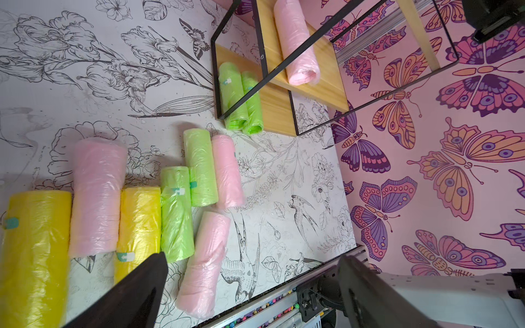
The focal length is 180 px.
Operator: Looking at the front of a transparency of this image, is the pink roll at (x=99, y=155) on the right or left of the green roll at (x=197, y=141)?
Robot: left
Operator: After a horizontal flip of the image, would the pink roll at (x=99, y=155) sit on the right side of the green roll at (x=197, y=141)?
Robot: yes
Operator: If this picture were rotated 90 degrees clockwise, which of the pink roll at (x=99, y=155) or the yellow roll at (x=139, y=229) would be further left?
Robot: the yellow roll
Operator: If paint floods the photo upward from the bottom, does the yellow roll at (x=139, y=229) stay clear of it longer than the pink roll at (x=99, y=155)?
Robot: no
